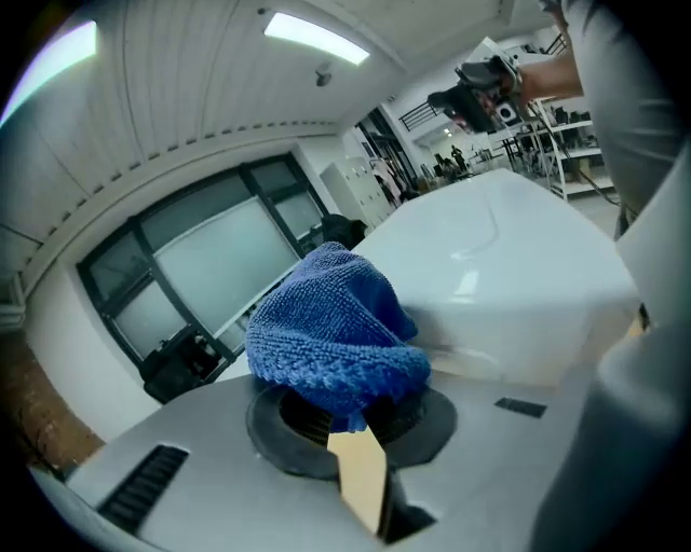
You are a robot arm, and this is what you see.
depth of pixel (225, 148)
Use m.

The distance from the camera to pixel (225, 148) is 1.584 m.

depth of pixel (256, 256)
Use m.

The distance from the camera to pixel (256, 256) is 2.294 m.

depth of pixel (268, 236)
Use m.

The distance from the camera to pixel (268, 236) is 2.445 m.

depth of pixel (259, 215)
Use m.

The distance from the camera to pixel (259, 215) is 2.362 m.

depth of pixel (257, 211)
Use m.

The distance from the camera to pixel (257, 211) is 2.338 m.

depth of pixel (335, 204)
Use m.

The distance from the camera to pixel (335, 204) is 2.917 m.

